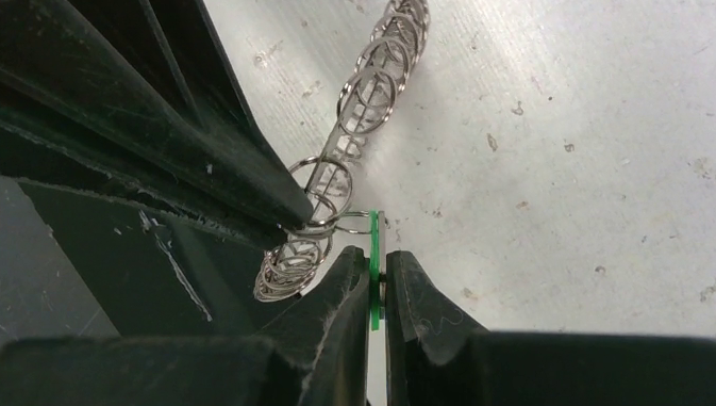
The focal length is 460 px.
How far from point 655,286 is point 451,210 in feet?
0.433

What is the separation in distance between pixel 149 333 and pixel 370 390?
0.164 meters

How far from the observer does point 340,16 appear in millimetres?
273

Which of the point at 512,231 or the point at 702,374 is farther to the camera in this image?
the point at 512,231

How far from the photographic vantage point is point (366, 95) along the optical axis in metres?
0.278

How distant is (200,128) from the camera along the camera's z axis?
0.342ft

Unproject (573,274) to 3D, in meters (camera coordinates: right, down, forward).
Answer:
(0.133, 0.044, 0.276)

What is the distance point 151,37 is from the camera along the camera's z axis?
105mm

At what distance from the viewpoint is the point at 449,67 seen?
26.7cm

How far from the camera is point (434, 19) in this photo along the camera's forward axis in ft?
0.863

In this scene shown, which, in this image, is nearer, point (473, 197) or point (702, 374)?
point (702, 374)

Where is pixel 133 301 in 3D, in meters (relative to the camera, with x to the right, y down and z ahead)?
(-0.159, 0.070, 0.338)

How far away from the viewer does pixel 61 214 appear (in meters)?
0.335

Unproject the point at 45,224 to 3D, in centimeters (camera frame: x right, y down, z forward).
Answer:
(-22.1, 1.5, 33.9)

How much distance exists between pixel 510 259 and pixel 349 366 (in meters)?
0.219

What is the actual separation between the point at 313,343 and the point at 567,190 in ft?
0.772

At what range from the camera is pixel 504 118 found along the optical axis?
0.873ft

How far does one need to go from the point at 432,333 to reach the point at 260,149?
70mm

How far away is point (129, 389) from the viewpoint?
0.033 m

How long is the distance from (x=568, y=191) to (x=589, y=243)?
1.37 inches

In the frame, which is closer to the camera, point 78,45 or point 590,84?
point 78,45

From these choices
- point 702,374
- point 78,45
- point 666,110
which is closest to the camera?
point 702,374

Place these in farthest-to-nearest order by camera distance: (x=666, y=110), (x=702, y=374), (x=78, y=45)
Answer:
(x=666, y=110)
(x=78, y=45)
(x=702, y=374)
